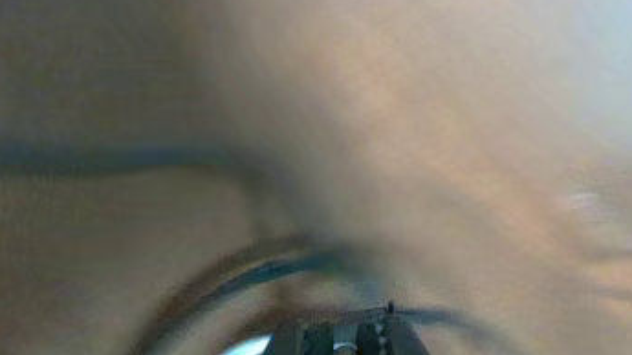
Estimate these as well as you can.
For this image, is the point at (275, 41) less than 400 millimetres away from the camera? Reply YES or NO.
YES
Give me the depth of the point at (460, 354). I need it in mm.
246 millimetres
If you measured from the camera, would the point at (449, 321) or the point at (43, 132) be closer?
the point at (43, 132)
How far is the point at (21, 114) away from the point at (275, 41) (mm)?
82 millimetres
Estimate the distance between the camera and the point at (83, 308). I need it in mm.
149 millimetres
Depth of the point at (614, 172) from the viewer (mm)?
362 millimetres
